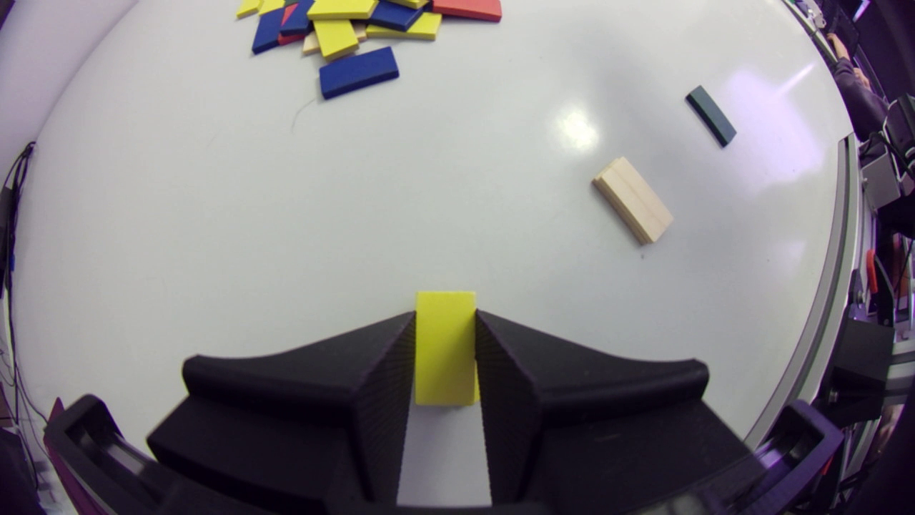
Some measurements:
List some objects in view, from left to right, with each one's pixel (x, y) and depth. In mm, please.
blue block: [266, 34], 166 mm
blue block: [297, 23], 158 mm
blue block: [345, 75], 152 mm
blue block: [395, 16], 155 mm
light wooden block: [640, 208], 128 mm

